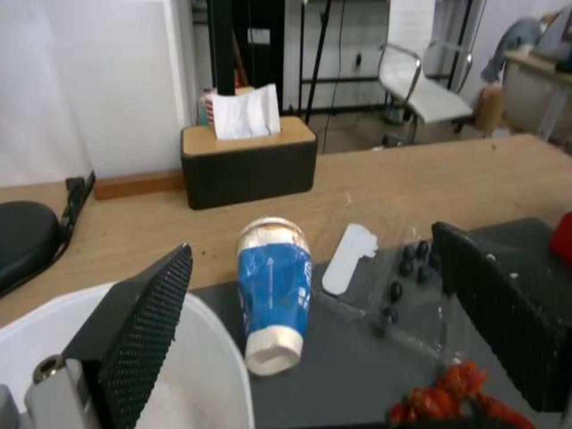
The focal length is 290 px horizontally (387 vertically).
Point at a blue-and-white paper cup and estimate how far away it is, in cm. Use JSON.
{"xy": [274, 292], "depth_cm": 28.4}
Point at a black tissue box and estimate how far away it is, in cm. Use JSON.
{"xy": [248, 157], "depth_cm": 45.6}
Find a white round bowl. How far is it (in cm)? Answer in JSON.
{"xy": [203, 358], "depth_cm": 23.0}
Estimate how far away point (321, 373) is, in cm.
30.4
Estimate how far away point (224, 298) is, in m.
0.367
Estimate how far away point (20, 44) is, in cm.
39.8
